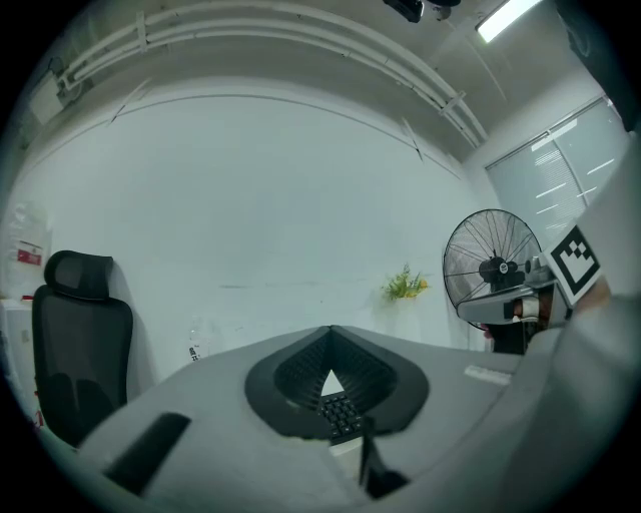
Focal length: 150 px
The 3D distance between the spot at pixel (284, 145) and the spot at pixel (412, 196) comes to 767 mm.
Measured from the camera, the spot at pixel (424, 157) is 1040 mm away.
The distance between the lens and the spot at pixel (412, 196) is 817 mm.
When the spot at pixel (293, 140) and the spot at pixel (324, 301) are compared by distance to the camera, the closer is the spot at pixel (324, 301).
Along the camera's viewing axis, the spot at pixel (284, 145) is 595 mm out.
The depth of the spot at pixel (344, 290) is 544 mm.
